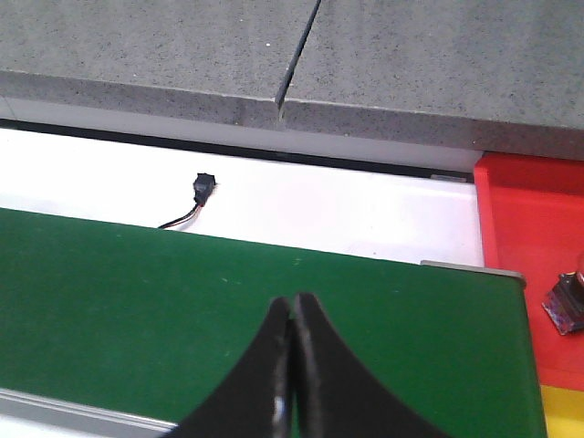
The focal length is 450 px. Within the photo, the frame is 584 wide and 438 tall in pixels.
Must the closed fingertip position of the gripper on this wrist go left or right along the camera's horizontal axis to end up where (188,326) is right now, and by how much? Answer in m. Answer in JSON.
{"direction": "left", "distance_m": 0.076}

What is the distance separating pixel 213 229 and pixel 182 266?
117 millimetres

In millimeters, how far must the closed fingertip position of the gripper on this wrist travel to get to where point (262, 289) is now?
233

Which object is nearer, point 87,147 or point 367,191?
point 367,191

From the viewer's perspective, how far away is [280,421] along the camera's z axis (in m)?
0.06

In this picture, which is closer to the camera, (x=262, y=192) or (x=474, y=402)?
(x=474, y=402)

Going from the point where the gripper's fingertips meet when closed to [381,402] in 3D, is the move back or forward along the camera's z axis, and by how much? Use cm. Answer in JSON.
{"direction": "back", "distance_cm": 4.9}

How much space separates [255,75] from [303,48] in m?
0.08

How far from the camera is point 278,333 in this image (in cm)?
9.1

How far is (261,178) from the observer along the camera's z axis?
52.6 cm

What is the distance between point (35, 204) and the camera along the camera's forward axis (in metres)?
0.51

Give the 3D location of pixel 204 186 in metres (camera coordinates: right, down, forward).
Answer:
(-0.094, -0.025, 0.503)

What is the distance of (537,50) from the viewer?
1.722ft

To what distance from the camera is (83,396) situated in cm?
29.7

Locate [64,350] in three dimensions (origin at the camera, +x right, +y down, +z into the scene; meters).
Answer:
(-0.157, 0.100, 0.318)

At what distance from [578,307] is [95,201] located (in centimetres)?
48.1

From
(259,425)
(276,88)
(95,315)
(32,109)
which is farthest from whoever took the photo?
(32,109)

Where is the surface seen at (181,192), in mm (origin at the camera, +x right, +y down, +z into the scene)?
(-123, -18, 514)

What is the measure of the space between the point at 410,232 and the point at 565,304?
5.84 inches

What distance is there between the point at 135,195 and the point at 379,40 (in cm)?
34.3

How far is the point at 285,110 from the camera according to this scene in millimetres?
479

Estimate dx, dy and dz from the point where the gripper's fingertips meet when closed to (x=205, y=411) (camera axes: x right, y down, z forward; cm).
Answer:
(-1.5, -0.2, -5.0)

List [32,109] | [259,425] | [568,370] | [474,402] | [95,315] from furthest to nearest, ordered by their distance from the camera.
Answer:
[32,109] → [568,370] → [95,315] → [474,402] → [259,425]

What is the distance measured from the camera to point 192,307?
33.7cm

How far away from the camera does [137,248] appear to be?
37.4 centimetres

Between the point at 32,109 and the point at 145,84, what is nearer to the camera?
the point at 145,84

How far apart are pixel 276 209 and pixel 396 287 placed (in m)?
0.19
